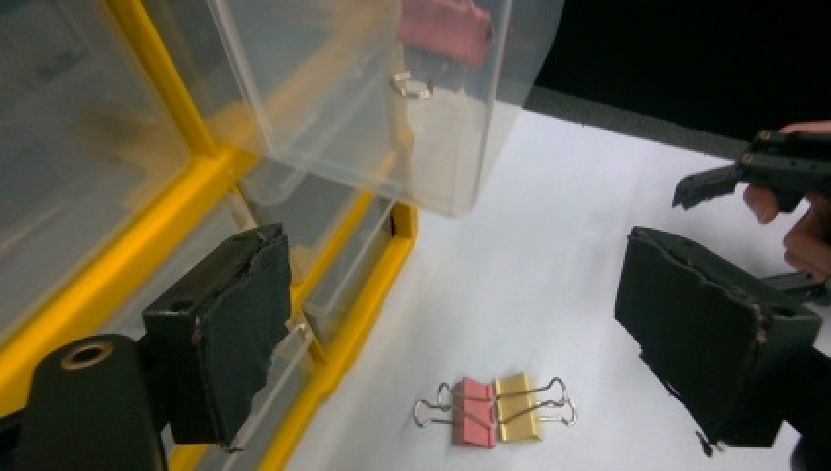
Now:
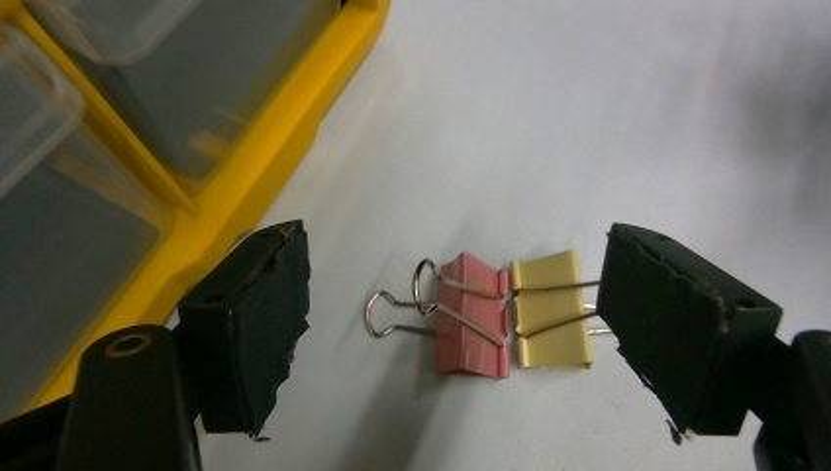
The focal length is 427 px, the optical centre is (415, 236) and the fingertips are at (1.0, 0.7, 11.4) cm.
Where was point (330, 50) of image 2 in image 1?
[387, 263]
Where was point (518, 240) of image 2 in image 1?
[497, 366]
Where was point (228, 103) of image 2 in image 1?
[342, 304]
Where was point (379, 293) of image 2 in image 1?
[421, 401]
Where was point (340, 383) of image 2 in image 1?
[402, 453]
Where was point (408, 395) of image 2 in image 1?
[441, 460]
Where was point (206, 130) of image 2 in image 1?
[331, 318]
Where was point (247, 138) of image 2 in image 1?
[349, 319]
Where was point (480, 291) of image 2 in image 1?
[476, 398]
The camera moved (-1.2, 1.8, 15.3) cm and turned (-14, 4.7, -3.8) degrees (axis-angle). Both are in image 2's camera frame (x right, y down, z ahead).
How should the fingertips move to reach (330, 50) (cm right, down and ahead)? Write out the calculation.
In image 1: (387, 263)
Lens distortion: small
With the camera's turn undone = (387, 263) rotated by (14, -4.7, 3.8) degrees = (352, 154)
Disparity in y = 154 - 50 = 104 px
Pixels from centre = 154 - 236 = -82 px
Depth = (focal length × move down - pixels from centre × move ahead) / disparity = (427 × 1.8 - (-82) × 15.3) / 104 = (768.6 - (-1254.6)) / 104 = 2023.2 / 104 = 19.5 cm
Right of the camera = (x - centre x) × depth / focal length = (330 - 415) × 19.5 / 427 = -3.9 cm
Down from the camera = (y - centre y) × depth / focal length = (50 - 236) × 19.5 / 427 = -8.5 cm
Offset = (right, down, depth) - fingertips = (-3.9, -8.5, 19.5) - (1.0, 0.7, 11.4) = (-4.9, -9.2, 8.1) cm
Would the fingertips close on that exact spot? no
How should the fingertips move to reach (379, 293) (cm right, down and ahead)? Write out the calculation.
In image 1: (421, 401)
Lens distortion: small
With the camera's turn undone = (421, 401) rotated by (14, -4.7, 3.8) degrees = (379, 289)
Disparity in y = 289 - 293 = -4 px, too small to triangulate
Estimated depth ≈ 16.8 cm
Right of the camera = (x - centre x) × depth / focal length = (379 - 415) × 16.8 / 427 = -1.4 cm
Down from the camera = (y - centre y) × depth / focal length = (293 - 236) × 16.8 / 427 = 2.2 cm
Offset = (right, down, depth) - fingertips = (-1.4, 2.2, 16.8) - (1.0, 0.7, 11.4) = (-2.4, 1.5, 5.4) cm
Would the fingertips close on that exact spot? no
